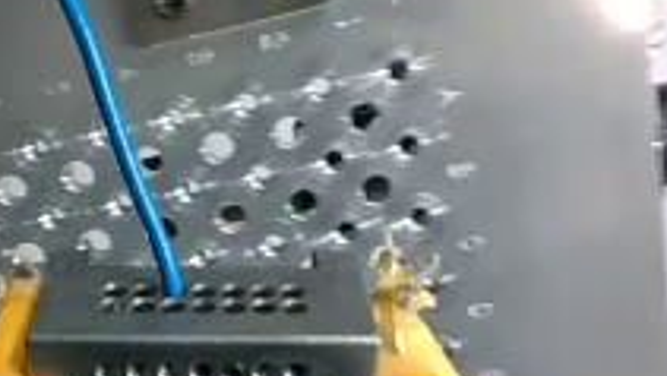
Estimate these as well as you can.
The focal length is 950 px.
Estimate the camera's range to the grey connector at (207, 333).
Approx. 4.4 inches
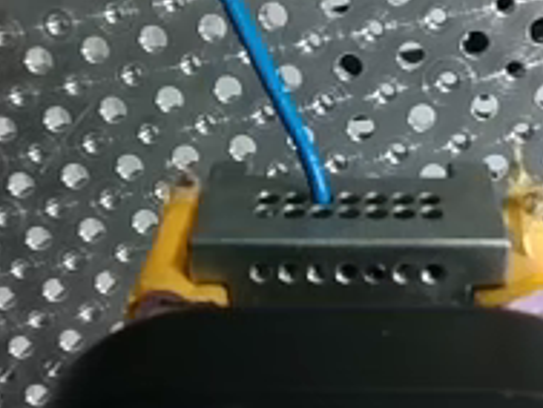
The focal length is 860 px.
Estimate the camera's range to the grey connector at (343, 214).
Approx. 4.7 inches
